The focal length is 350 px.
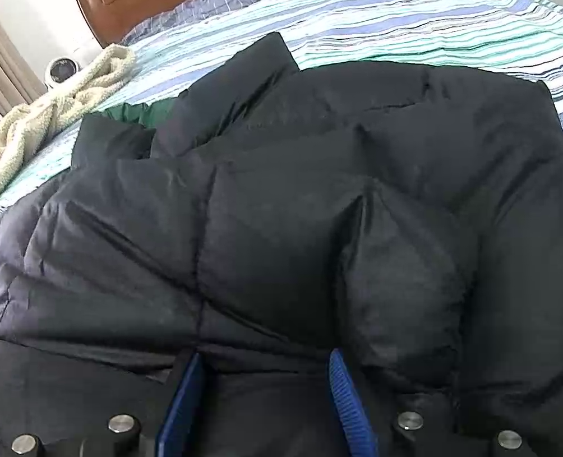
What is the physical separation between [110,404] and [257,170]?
10.7cm

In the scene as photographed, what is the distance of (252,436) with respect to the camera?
0.087m

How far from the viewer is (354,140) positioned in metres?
0.146

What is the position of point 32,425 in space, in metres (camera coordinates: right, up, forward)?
(-0.099, -0.075, 0.092)

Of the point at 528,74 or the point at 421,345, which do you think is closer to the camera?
the point at 421,345

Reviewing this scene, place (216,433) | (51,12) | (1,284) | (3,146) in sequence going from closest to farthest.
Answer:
(216,433), (1,284), (3,146), (51,12)

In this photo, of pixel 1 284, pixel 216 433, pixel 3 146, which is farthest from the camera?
pixel 3 146

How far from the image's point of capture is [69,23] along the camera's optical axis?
141.4 centimetres

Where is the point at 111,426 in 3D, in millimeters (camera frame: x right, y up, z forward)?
(-41, -47, 66)

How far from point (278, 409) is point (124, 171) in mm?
126

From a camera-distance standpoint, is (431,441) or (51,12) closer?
(431,441)

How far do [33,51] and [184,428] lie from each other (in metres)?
2.410

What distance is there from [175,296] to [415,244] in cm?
8.6

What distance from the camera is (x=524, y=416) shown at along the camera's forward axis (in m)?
0.072

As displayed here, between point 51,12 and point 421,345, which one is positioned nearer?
point 421,345

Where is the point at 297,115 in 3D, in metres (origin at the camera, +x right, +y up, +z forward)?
(0.009, 0.065, 0.191)

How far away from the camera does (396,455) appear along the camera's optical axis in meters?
0.060

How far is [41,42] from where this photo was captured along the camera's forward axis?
149.0 cm

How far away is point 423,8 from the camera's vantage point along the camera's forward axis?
0.393 metres

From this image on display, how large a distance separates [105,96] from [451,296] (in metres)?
0.772

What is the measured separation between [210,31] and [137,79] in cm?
24.5

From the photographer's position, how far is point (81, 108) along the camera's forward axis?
0.615m

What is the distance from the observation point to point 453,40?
0.272 meters
